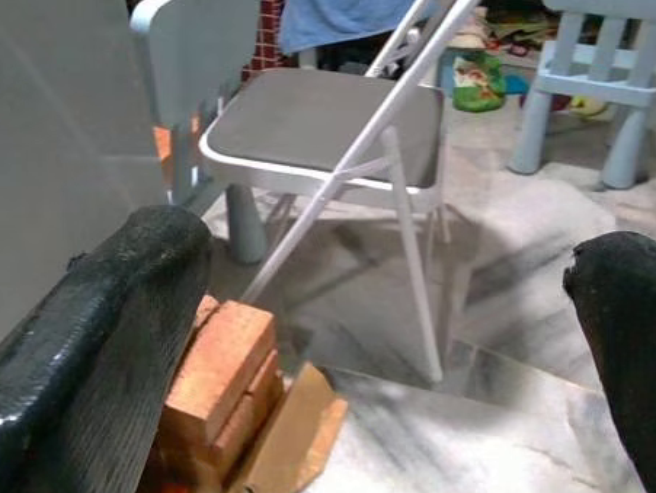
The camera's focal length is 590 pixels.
In terms of distance to the camera, which is greater: point 147,166 or point 373,281?
[1] point 373,281 [2] point 147,166
-> 1
Tell me the distance between the camera and point 482,320.
[1] 112.4 cm [2] 374.9 cm [3] 168.0 cm [4] 250.9 cm
-> 1
Now find how far point 147,166 is from point 501,380.
[1] 69.1 cm [2] 44.4 cm
-> 1
How far off is point 224,394 from whoever took this picture?
[1] 111.5 cm [2] 78.3 cm
-> 2
How much distance separates the camera from point 195,93?
[1] 86.0 cm [2] 174.4 cm
-> 1
From this vantage point, how far off is point 157,39?
[1] 72.2 cm [2] 33.8 cm
-> 1
Tell me how far into the scene point 501,380 sits, measured from the camera.
[1] 101.6 cm [2] 169.5 cm [3] 61.0 cm
-> 1
